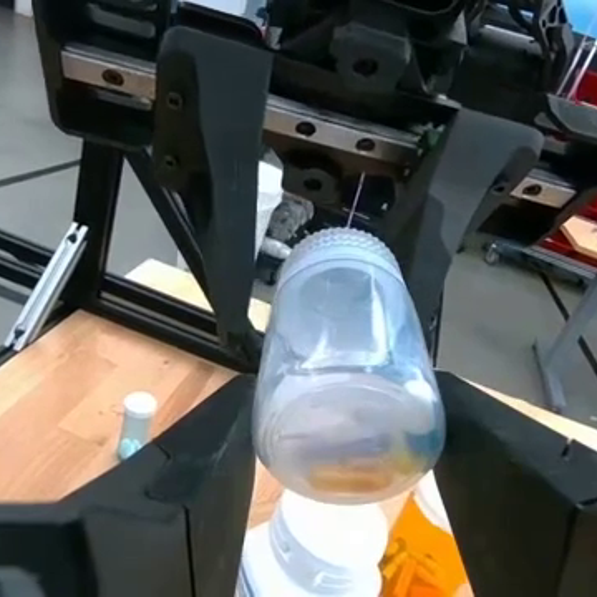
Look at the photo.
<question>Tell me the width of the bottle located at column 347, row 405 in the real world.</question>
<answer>I'd say 3.0 cm.</answer>
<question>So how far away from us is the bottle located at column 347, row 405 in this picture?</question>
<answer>Maybe 8.7 cm.</answer>
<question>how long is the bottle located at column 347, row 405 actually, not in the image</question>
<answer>I make the bottle located at column 347, row 405 about 5.9 cm.</answer>
